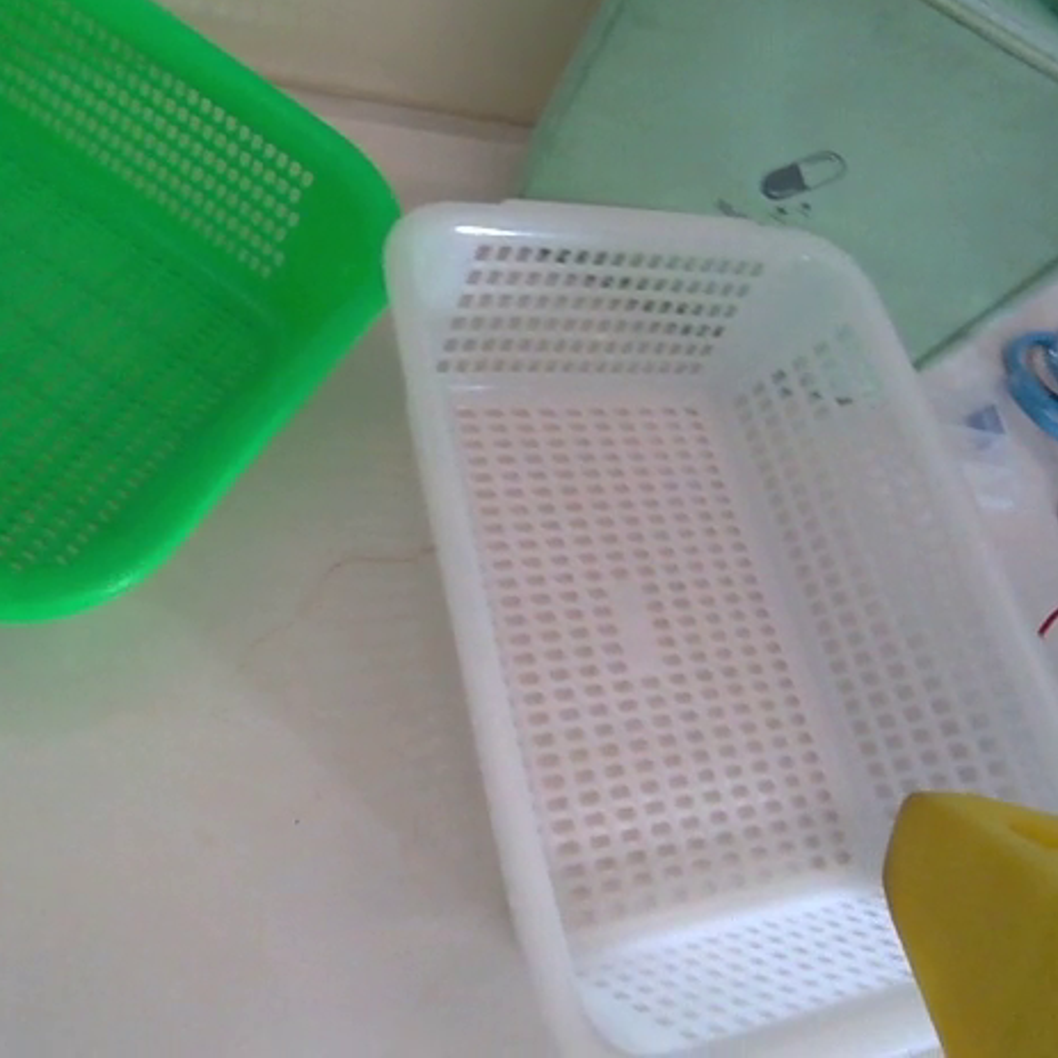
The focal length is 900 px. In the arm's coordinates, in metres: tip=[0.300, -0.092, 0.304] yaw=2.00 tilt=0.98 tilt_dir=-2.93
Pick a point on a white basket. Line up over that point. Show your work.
White basket: at (741, 629)
Where the gripper would land: (197, 952)
Error right in the image ≈ 0.257 m
Error up in the image ≈ 0.152 m
Image right, in the arm's axes = (cos(yaw), sin(yaw)) = (cos(2.00), sin(2.00)) = (-0.416, 0.909)
Image up, in the arm's axes = (-sin(yaw), cos(yaw)) = (-0.909, -0.416)
Move = error right · image right + error up · image up = 0.257 · (-0.416, 0.909) + 0.152 · (-0.909, -0.416) = (-0.245, 0.170) m
Goal = tip + move = (0.300, -0.092) + (-0.245, 0.170) = (0.055, 0.078) m
Distance to move = √((-0.245)² + 0.170²) = 0.298 m
Lined up before moving (within 0.02 m)? 0.298 ≥ 0.02, so no
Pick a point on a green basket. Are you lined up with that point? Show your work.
Green basket: at (23, 259)
Where the gripper would land: (197, 952)
Error right in the image ≈ -0.117 m
Error up in the image ≈ 0.299 m
Image right, in the arm's axes = (cos(yaw), sin(yaw)) = (cos(2.00), sin(2.00)) = (-0.416, 0.909)
Image up, in the arm's axes = (-sin(yaw), cos(yaw)) = (-0.909, -0.416)
Move = error right · image right + error up · image up = -0.117 · (-0.416, 0.909) + 0.299 · (-0.909, -0.416) = (-0.223, -0.231) m
Goal = tip + move = (0.300, -0.092) + (-0.223, -0.231) = (0.077, -0.323) m
Distance to move = √((-0.223)² + (-0.231)²) = 0.321 m
Lined up (within 0.02 m)? 0.321 ≥ 0.02, so no
